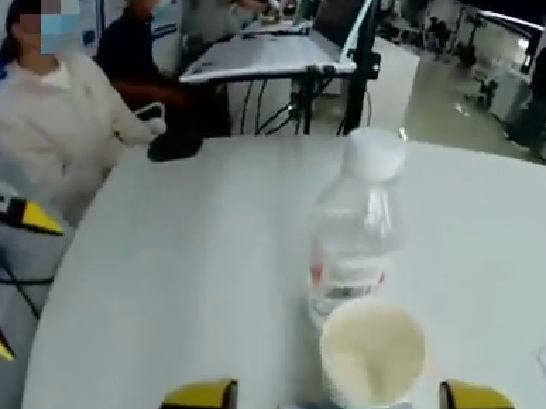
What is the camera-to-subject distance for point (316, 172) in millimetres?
446

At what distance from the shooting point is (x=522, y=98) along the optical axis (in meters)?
2.41

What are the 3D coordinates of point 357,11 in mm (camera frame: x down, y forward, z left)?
(-297, 366, -106)

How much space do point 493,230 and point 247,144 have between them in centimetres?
42.6

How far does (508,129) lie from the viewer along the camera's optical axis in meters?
2.71

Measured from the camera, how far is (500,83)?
9.936ft

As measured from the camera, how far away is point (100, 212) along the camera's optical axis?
39.6 cm

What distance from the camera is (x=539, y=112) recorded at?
2.17m

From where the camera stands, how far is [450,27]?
149.79 inches

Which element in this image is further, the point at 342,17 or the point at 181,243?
the point at 342,17

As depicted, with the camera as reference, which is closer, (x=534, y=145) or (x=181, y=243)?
(x=181, y=243)

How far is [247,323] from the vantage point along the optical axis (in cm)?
25.6

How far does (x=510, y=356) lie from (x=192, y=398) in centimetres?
30.2

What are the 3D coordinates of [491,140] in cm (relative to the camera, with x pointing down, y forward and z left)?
(-81.4, 253.0, -229.3)

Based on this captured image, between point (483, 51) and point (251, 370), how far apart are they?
553.0 cm

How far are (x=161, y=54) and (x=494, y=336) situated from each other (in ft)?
12.77

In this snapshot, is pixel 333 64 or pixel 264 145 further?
pixel 264 145
